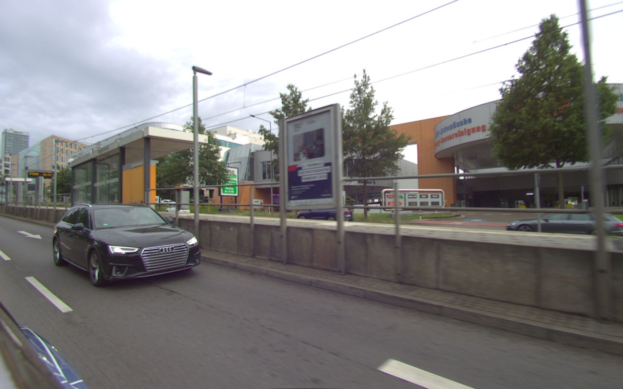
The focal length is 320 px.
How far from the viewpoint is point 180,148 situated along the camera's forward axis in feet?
44.7

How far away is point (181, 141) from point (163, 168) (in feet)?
121

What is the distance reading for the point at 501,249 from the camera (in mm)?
4103

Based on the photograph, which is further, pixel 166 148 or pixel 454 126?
pixel 454 126

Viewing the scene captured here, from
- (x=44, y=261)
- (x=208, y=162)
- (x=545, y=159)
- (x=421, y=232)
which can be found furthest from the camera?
(x=208, y=162)

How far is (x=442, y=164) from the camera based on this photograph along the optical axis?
6105 centimetres

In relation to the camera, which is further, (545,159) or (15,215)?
(15,215)

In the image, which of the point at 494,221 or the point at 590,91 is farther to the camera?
the point at 494,221

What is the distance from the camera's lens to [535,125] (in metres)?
20.1

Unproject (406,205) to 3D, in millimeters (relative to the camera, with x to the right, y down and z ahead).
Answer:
(1513, 179, 4892)

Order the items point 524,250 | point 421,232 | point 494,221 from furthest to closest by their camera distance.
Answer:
point 494,221 > point 421,232 > point 524,250

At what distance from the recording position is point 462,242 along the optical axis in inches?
175

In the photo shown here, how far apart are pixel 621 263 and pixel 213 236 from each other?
778 cm

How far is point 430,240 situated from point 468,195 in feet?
224

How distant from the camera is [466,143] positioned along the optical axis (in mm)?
48008

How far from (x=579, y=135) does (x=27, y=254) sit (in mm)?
26387

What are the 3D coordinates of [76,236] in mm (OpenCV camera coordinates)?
(-4661, 839, 6554)

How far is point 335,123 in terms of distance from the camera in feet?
19.1

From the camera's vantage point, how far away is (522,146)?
21526 millimetres

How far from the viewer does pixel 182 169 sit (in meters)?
45.6

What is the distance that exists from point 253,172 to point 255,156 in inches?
117

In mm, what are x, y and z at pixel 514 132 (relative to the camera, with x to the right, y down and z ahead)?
(14224, -4036, 22148)

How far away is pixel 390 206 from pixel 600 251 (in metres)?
2.49
